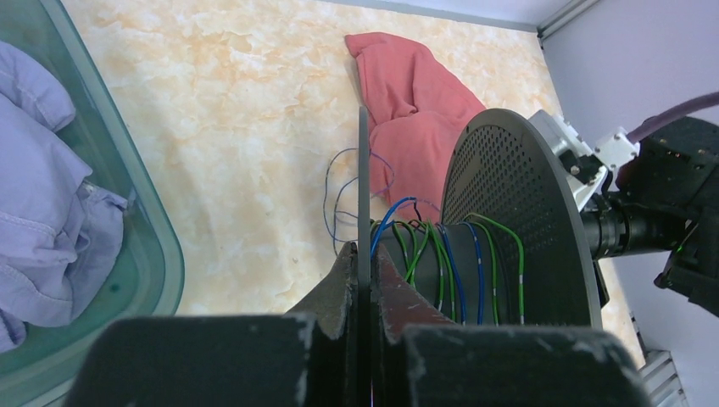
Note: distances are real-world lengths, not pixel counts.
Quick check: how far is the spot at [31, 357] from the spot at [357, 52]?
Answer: 19.6 inches
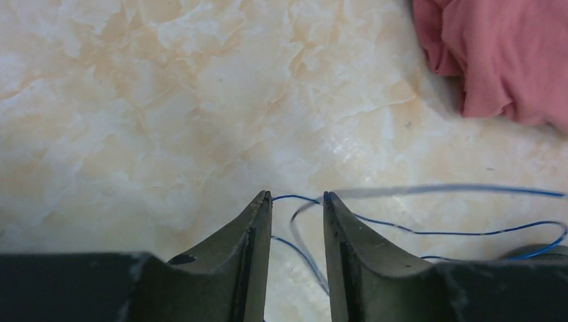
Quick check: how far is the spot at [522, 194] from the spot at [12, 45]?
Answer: 15.3 inches
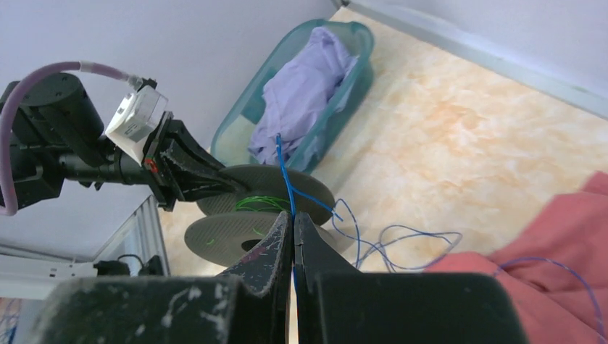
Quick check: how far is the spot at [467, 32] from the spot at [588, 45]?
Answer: 7.5 inches
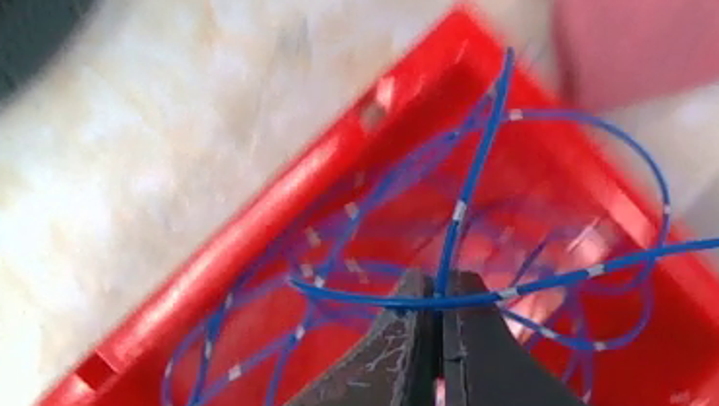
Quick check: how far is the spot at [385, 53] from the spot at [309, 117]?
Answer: 1.3 inches
